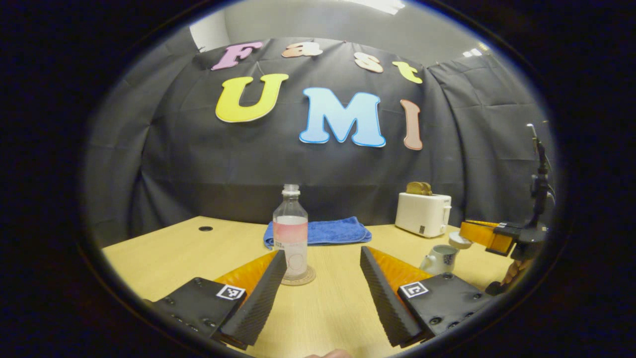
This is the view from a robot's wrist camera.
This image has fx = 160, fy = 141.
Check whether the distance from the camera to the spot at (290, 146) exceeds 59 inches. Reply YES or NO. NO.
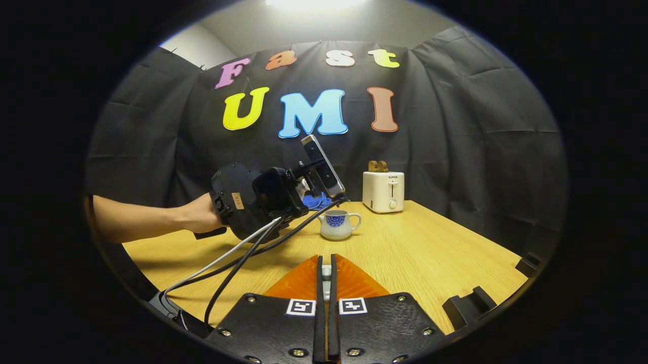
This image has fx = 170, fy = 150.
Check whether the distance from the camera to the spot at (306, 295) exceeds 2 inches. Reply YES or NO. YES.
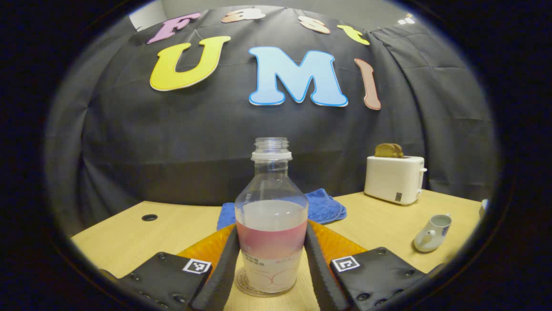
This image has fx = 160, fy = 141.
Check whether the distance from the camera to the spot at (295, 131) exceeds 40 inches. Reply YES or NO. NO.
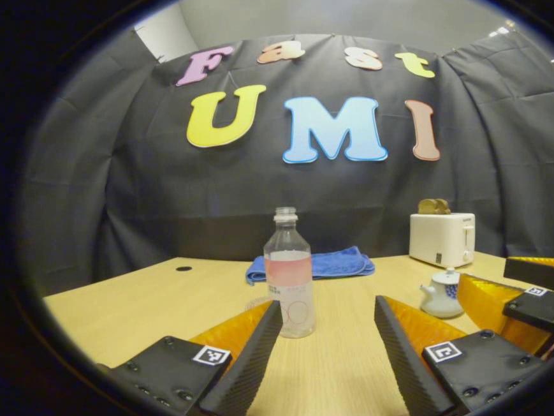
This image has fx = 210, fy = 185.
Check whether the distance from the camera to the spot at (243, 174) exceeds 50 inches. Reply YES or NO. NO.
